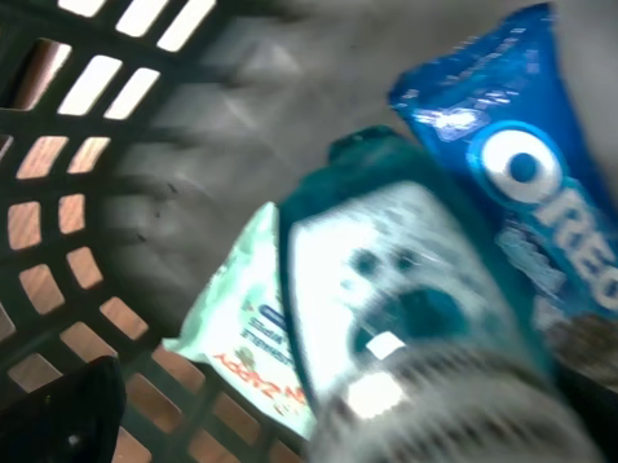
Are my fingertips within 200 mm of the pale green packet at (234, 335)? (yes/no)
Yes

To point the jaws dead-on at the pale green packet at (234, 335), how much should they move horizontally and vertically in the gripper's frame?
37 mm to the left, then 47 mm down

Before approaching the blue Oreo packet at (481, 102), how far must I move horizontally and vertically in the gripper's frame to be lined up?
57 mm to the right, then 48 mm up

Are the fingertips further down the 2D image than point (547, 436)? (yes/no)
No

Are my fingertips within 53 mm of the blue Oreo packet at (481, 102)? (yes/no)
No

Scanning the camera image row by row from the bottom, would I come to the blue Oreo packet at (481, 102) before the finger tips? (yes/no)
No

